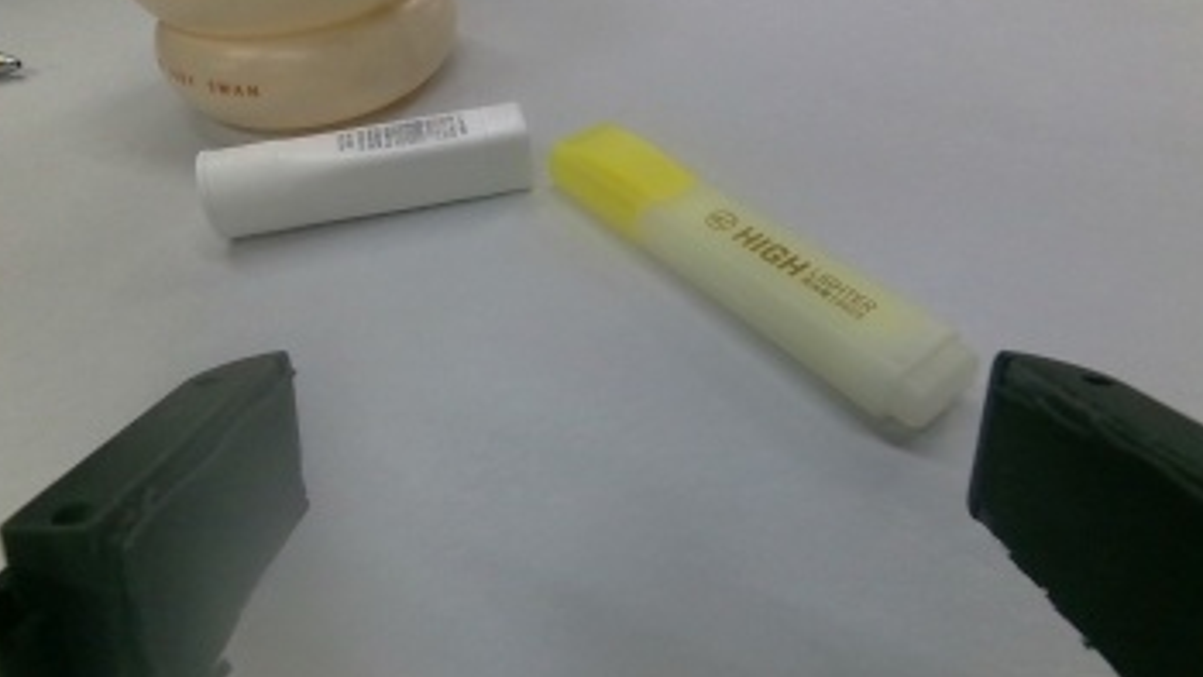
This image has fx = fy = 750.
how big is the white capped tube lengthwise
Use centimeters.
8.6 cm

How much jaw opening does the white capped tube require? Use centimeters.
2.3 cm

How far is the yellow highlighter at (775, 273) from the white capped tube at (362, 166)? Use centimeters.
10.9 cm

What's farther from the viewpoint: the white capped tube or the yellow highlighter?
The white capped tube

